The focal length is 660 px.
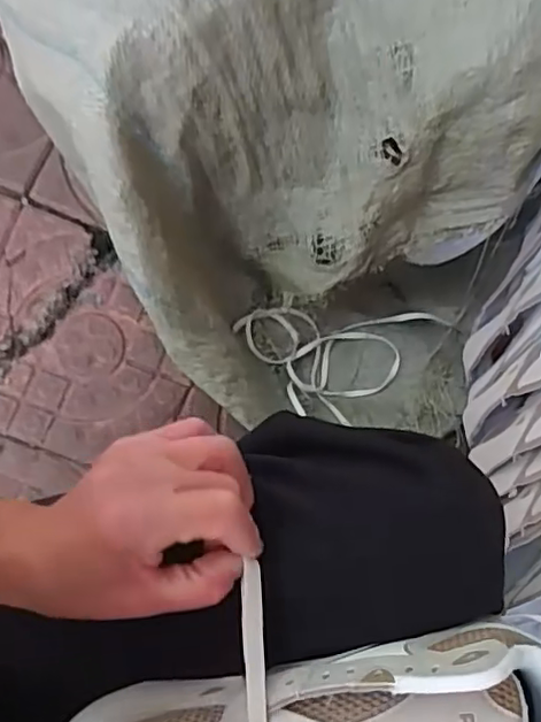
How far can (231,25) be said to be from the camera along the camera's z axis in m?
0.554

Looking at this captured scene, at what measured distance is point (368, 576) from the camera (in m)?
0.304

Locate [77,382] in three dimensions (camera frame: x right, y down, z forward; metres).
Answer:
(-0.208, 0.038, 0.810)

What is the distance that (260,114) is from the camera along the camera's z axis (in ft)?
1.937

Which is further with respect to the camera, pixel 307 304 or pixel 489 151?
pixel 307 304

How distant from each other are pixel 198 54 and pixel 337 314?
0.300 m

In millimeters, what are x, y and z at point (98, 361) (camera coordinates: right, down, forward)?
(-185, 15, 814)

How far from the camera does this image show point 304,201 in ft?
2.101

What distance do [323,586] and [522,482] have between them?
33.6 cm

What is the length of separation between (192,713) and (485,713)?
0.130 m

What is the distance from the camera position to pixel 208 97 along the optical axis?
567 mm

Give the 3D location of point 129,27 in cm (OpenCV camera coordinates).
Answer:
(-8.6, -21.4, 54.7)

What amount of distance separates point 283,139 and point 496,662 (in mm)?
484

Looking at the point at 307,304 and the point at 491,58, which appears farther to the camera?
the point at 307,304

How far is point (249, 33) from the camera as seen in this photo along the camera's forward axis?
55.8 centimetres

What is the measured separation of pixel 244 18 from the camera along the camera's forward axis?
55.5 centimetres

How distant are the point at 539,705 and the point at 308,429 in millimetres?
183

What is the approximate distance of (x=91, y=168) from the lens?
0.595 m

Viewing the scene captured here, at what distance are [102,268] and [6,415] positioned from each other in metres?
0.200

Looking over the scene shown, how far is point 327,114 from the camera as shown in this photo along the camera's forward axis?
60.6cm
